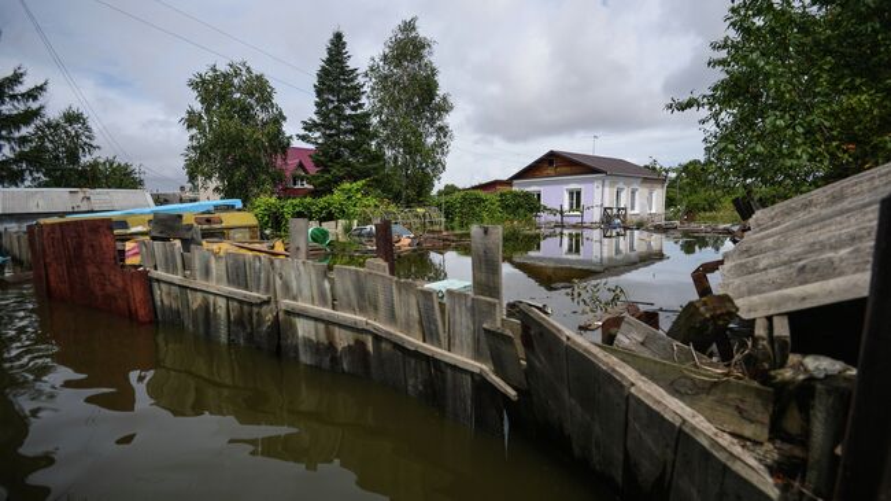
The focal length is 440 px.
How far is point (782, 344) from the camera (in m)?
2.340
